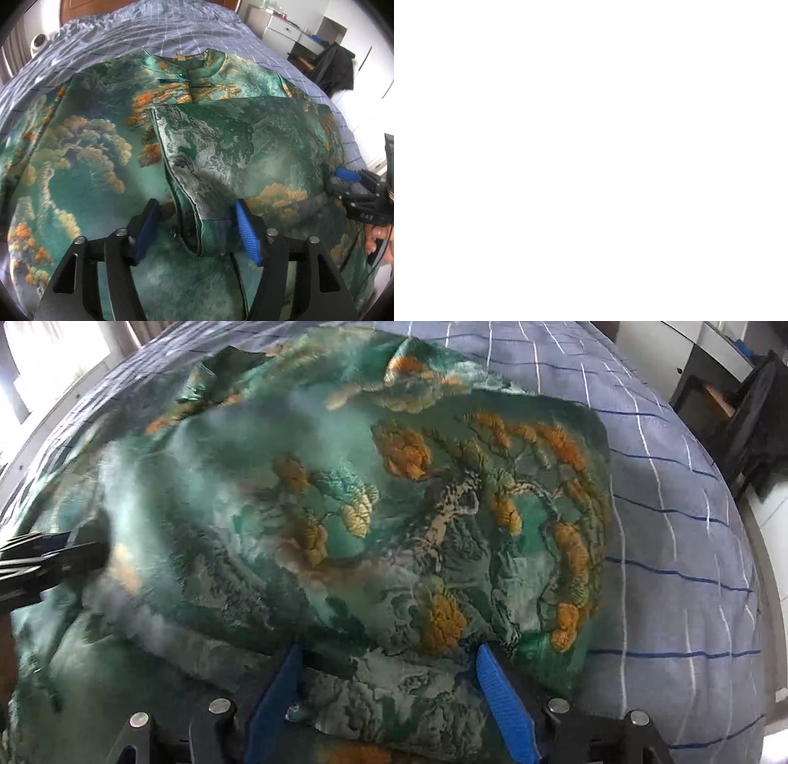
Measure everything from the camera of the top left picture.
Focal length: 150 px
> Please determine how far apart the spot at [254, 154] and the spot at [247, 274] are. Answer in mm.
Just about 103 millimeters.
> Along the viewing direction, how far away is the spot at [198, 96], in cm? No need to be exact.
About 19 centimeters.
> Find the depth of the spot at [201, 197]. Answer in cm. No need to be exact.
Somewhere near 10 centimeters.
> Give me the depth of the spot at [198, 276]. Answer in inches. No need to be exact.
The depth is 3 inches.
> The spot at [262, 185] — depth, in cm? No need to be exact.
The depth is 12 centimeters.
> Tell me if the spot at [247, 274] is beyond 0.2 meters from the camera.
nope
